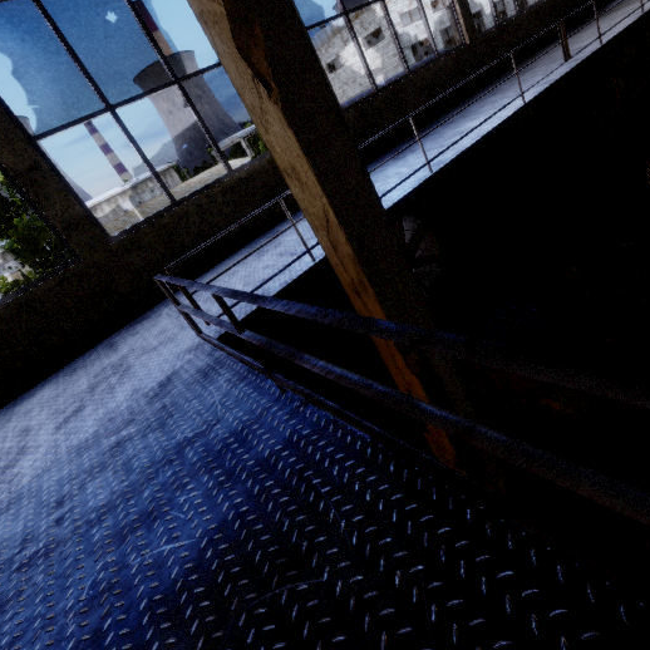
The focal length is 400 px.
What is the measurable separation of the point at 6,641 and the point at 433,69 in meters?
8.96

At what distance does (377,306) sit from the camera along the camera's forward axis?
355cm

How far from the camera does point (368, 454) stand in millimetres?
1527

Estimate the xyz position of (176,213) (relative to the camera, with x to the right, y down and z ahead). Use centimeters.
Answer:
(-194, -148, 538)

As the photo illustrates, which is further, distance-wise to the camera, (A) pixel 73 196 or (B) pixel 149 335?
(A) pixel 73 196

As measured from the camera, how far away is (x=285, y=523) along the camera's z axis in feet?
4.82

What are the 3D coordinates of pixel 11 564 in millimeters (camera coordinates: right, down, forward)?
(-1495, 1139, 2140)

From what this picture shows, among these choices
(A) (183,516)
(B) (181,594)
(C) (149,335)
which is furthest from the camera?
(C) (149,335)

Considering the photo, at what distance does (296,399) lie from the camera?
206 cm

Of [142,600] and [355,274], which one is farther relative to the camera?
[355,274]

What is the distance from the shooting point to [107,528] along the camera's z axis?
198 centimetres

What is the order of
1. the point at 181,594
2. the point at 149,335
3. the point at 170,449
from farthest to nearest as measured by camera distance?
the point at 149,335, the point at 170,449, the point at 181,594

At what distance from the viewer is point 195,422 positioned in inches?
93.8

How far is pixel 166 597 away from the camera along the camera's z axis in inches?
58.4

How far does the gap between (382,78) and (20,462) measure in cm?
4325

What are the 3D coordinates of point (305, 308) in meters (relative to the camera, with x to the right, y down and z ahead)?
(-0.05, -0.05, 1.16)

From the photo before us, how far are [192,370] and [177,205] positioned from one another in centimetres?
325

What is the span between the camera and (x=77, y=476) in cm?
256

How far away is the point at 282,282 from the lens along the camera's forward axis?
12.1 ft

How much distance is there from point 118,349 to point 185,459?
2.85 meters

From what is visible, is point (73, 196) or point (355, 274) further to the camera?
point (73, 196)

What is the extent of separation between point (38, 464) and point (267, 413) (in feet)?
6.44

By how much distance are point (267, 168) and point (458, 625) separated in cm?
593
